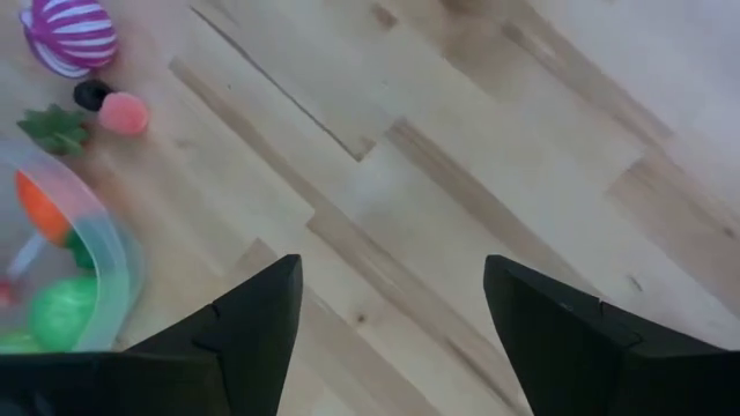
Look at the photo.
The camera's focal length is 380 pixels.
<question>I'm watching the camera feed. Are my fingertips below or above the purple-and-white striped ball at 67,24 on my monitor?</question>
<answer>Below.</answer>
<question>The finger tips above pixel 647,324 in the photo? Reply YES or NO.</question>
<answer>YES.</answer>
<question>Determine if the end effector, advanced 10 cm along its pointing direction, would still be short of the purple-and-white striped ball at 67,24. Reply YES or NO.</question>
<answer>YES</answer>
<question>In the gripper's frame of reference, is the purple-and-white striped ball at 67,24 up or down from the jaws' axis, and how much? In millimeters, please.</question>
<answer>81 mm up.</answer>
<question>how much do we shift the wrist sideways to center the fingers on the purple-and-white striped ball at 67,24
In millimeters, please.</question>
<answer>205 mm left.</answer>
